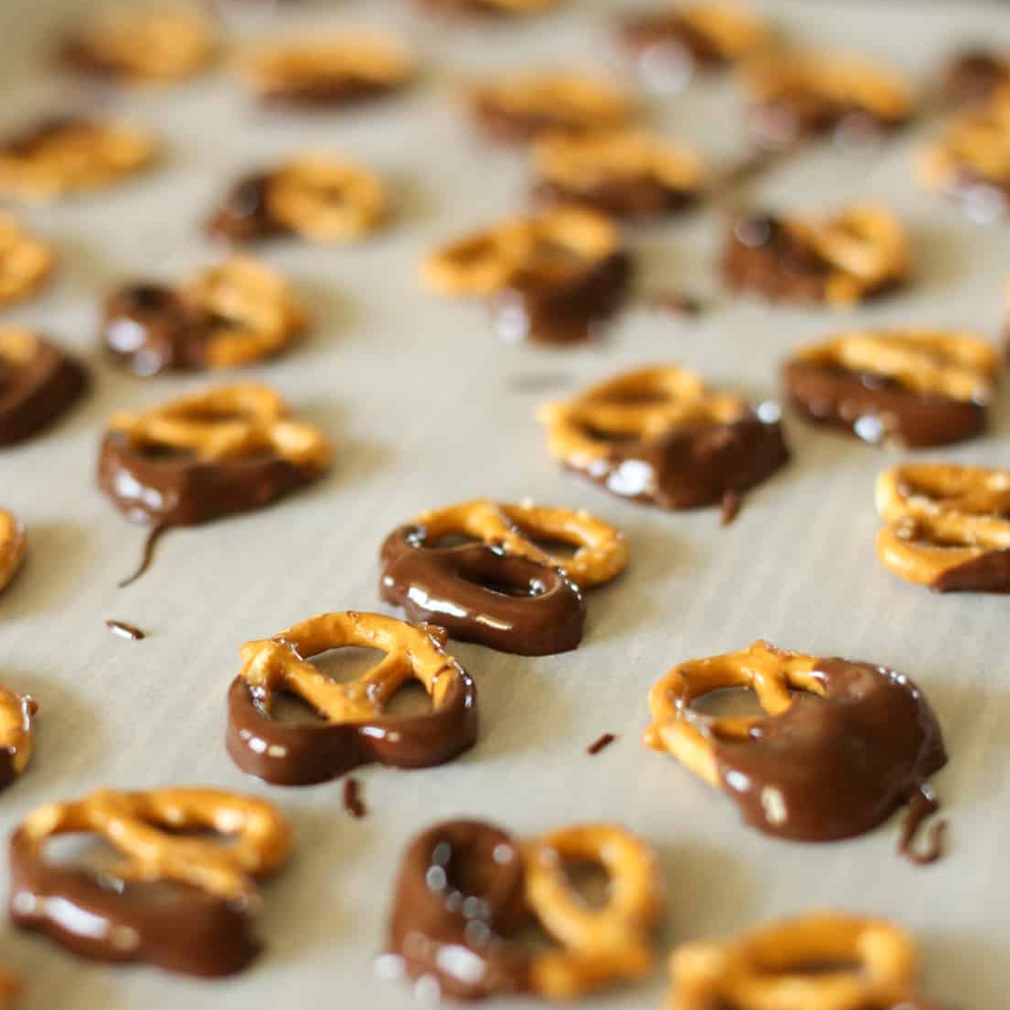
Length of the golden brown pretzel at pixel x=174, y=835 (longest side)?
4.4 centimeters
